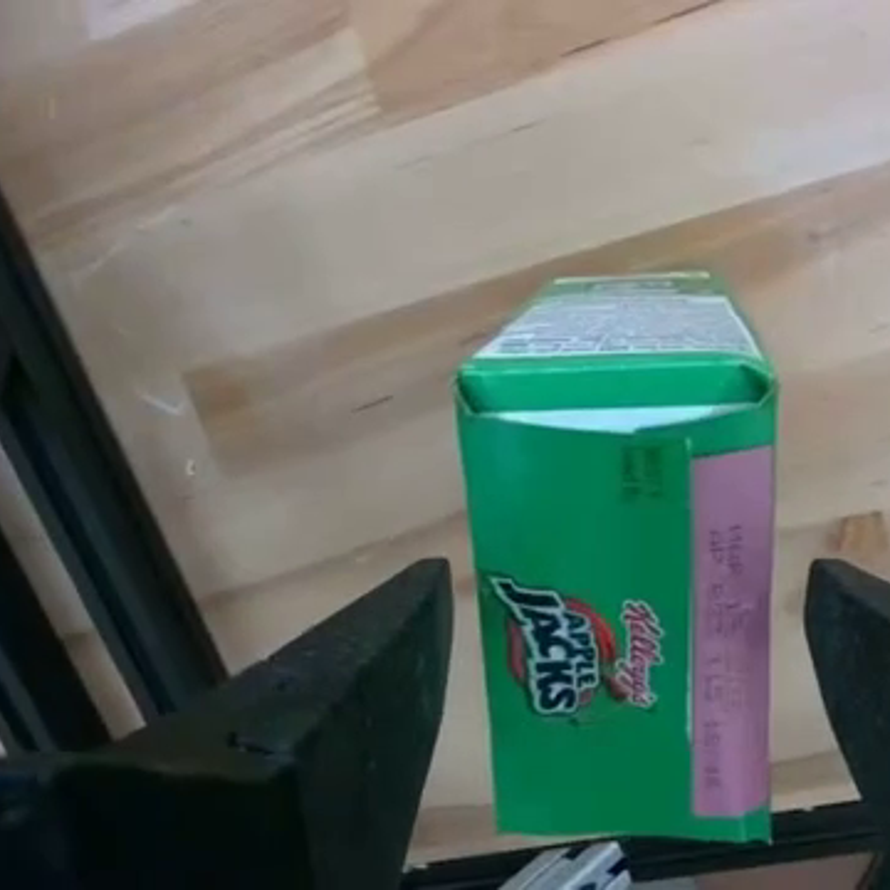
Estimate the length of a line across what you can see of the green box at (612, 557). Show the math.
Actual size ~ 3.9 cm
Edge pixels: (470, 557), (772, 557)
Size in the image = 772 - 470 = 302 px
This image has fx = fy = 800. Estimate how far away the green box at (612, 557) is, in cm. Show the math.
Distance from the camera = focal length * actual size / size in the image = 800 * 3.9 / 302 = 10.3 cm
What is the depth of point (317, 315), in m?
0.224
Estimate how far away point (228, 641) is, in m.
0.265
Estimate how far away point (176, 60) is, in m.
0.205
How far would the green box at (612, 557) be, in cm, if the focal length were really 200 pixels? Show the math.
Distance from the camera = focal length * actual size / size in the image = 200 * 3.9 / 302 = 2.6 cm
